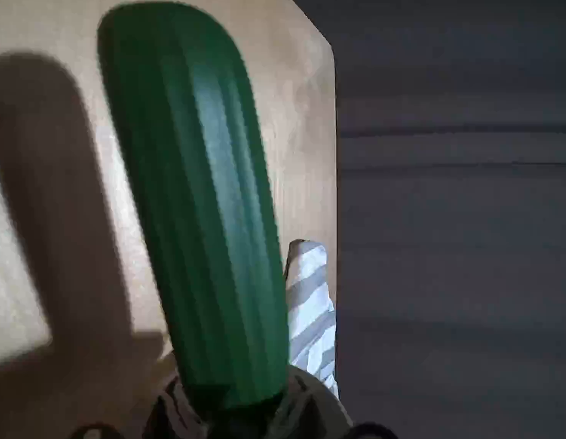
Q1. Compare the surface at (302, 44) with the surface at (485, 250): which one is closer to the camera?
A1. The surface at (302, 44)

Q2. Compare the surface at (230, 278) with the surface at (539, 149): which one is closer to the camera?
A2. The surface at (230, 278)

Q3. Compare the surface at (167, 248) with the surface at (552, 431): which one is closer to the camera?
A3. The surface at (167, 248)

Q4. Is the camera more than 50 cm away from the surface at (526, 395)? Reply YES or NO.
A4. YES

